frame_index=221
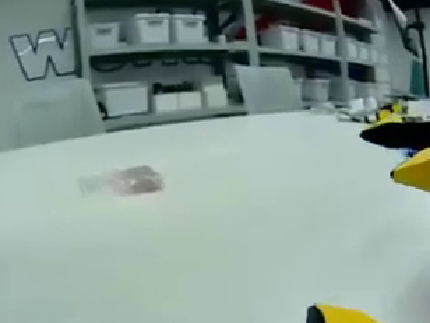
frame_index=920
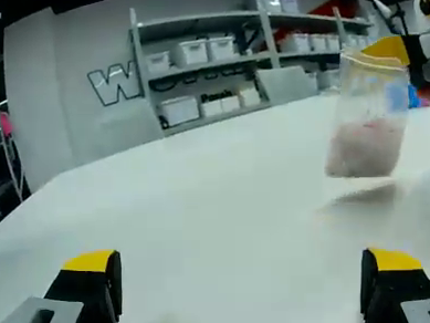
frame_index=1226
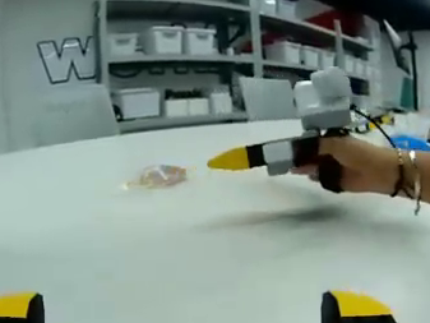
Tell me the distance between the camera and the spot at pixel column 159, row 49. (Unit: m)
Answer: 2.116
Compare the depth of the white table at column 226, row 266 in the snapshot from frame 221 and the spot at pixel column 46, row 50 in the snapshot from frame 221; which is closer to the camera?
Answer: white table at column 226, row 266 in the snapshot from frame 221
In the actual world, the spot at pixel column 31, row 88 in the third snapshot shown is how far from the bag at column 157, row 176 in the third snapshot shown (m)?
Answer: 2.300
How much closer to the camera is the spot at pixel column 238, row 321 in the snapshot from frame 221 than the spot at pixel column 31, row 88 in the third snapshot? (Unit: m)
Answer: 1.843
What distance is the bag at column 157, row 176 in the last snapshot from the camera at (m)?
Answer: 0.516
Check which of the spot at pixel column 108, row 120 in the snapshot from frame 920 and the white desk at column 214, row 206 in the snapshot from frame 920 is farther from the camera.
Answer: spot at pixel column 108, row 120 in the snapshot from frame 920
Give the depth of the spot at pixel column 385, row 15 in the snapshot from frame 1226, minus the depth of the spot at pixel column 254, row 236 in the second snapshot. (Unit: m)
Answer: 3.611
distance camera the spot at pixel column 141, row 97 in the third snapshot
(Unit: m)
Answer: 2.310
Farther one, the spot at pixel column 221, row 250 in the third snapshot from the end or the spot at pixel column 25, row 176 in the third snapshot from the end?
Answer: spot at pixel column 25, row 176 in the third snapshot from the end
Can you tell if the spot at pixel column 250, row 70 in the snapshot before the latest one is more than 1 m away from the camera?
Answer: Yes.
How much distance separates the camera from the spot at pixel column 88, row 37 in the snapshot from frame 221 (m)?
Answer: 1.983
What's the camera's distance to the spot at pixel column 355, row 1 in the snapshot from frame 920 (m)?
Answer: 3.309
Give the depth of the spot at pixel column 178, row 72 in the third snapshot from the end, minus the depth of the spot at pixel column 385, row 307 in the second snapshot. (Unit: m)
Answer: 2.684
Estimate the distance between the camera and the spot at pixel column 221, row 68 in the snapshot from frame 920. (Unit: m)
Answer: 2.631
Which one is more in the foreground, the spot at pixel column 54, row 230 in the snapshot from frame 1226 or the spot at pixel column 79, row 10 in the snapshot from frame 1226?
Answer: spot at pixel column 54, row 230 in the snapshot from frame 1226
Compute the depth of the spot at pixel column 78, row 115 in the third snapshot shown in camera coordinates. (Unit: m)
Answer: 1.403
